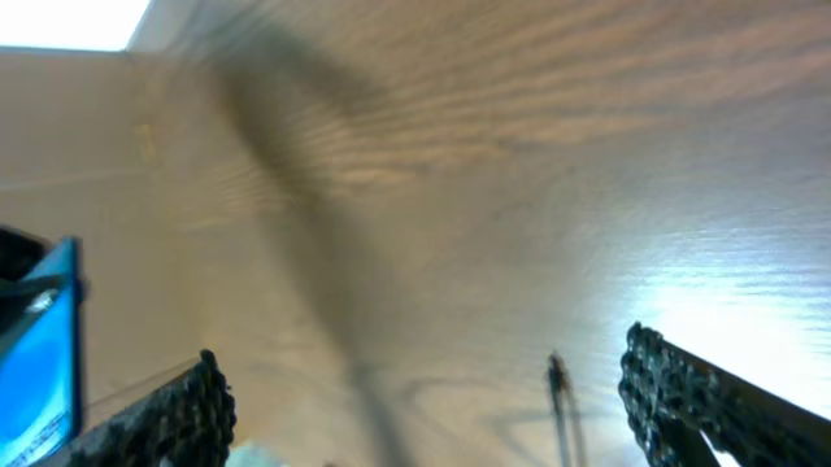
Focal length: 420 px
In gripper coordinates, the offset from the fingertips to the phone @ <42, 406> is one hundred ninety-five millimetres to the left, one hundred four millimetres down and eighty-eight millimetres forward.
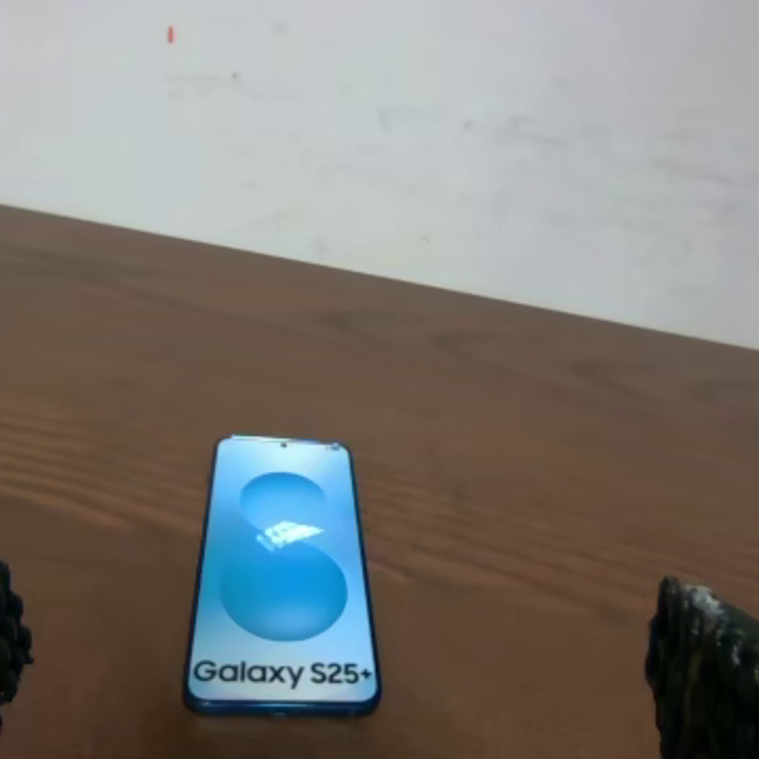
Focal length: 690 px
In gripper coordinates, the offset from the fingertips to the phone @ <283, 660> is twenty-two millimetres to the left, one hundred forty-three millimetres down and one hundred twenty millimetres forward.
